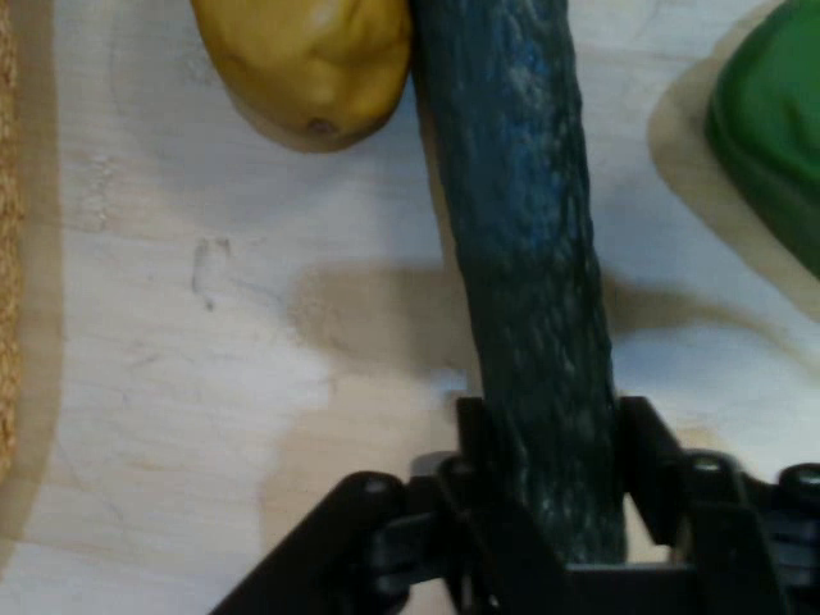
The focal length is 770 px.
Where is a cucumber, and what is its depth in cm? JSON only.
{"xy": [496, 77], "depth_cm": 17.9}
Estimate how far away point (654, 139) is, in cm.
21.6
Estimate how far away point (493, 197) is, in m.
0.182
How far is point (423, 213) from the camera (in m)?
0.224
